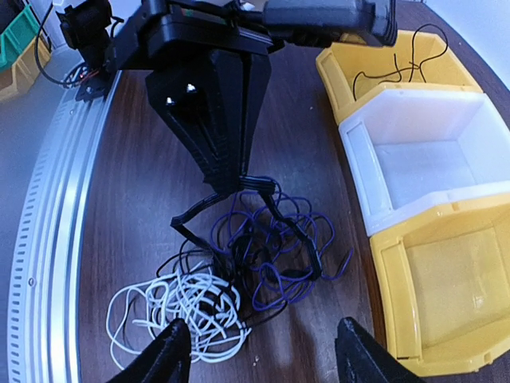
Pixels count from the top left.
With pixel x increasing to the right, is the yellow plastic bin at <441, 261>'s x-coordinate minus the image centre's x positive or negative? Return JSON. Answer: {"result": "positive"}
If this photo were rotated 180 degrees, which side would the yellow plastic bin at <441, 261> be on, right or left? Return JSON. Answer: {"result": "left"}
